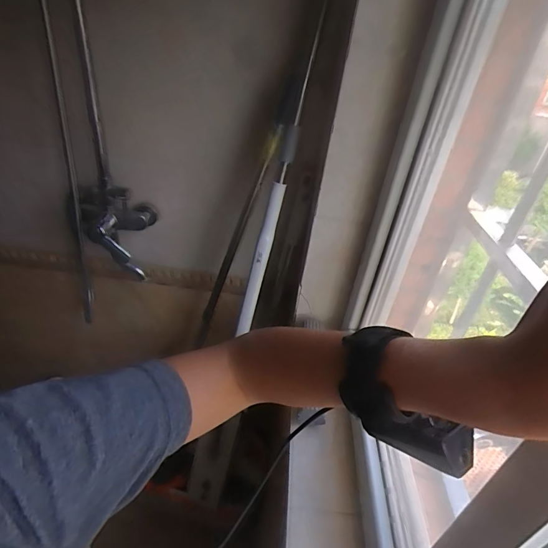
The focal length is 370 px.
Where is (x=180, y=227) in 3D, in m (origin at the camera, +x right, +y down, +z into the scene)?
(-0.244, -0.121, 0.975)

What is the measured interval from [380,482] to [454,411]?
1.415ft

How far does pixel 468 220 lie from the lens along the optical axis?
747mm

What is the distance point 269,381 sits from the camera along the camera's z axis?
29.3 cm

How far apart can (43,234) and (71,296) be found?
0.676ft

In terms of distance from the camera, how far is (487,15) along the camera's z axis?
47.3 centimetres

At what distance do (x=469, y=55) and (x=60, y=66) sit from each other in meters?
0.832

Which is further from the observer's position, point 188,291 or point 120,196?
point 188,291

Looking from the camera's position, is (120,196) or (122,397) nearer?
(122,397)

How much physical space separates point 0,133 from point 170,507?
1.145 metres

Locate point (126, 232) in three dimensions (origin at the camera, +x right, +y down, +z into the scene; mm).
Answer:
(-386, -108, 982)

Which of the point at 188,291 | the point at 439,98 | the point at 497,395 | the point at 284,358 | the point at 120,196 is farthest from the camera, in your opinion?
the point at 188,291

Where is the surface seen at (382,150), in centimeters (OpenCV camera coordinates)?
(20.0, -22.8, 69.1)

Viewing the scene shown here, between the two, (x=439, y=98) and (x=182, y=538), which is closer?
(x=439, y=98)

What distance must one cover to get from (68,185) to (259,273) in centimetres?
52.3

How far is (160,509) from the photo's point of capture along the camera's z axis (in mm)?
1163

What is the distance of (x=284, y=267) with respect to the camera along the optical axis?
0.869 metres

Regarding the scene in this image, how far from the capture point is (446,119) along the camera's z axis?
547 millimetres

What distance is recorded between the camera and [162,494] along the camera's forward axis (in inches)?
46.05

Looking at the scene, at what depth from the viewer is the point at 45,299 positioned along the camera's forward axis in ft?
3.733

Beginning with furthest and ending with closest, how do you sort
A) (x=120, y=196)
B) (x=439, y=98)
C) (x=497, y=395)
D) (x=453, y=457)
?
(x=120, y=196)
(x=439, y=98)
(x=453, y=457)
(x=497, y=395)

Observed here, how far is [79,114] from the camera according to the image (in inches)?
35.46

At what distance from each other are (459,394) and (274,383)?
0.144 m
